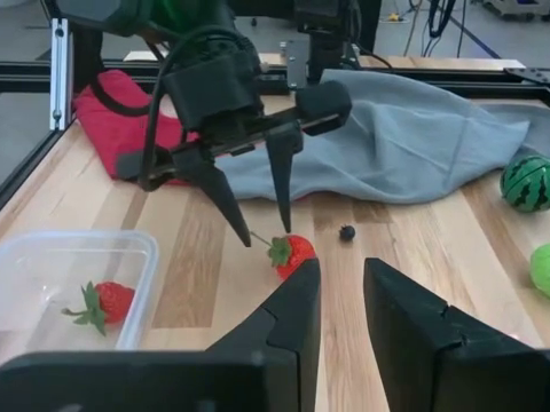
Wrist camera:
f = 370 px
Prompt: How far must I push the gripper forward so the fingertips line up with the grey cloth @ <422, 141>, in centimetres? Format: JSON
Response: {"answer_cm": 36.4}

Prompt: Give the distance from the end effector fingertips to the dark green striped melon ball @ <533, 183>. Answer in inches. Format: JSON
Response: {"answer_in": 13.5}

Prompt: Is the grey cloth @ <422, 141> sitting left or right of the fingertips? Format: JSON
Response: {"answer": "right"}

